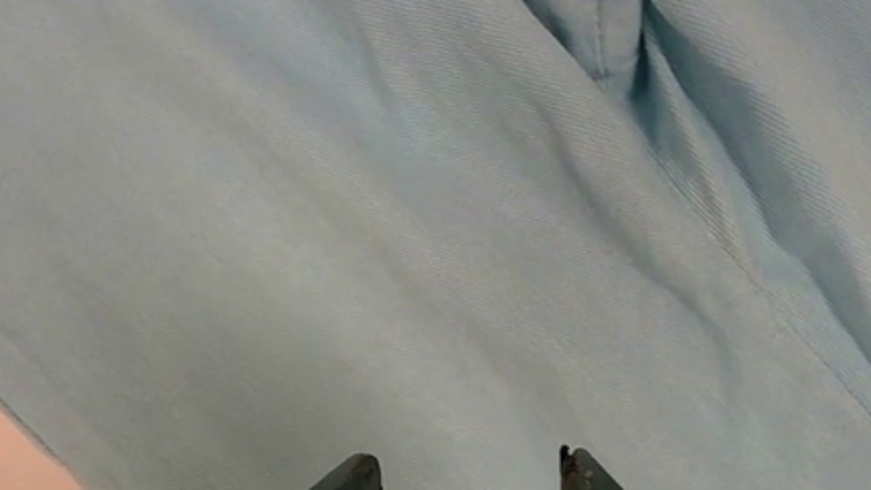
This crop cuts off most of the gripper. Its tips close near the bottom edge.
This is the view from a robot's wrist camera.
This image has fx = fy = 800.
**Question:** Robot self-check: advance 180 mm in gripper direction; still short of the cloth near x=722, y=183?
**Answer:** no

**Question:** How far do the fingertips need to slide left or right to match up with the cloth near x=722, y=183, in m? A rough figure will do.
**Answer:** right: 0.08

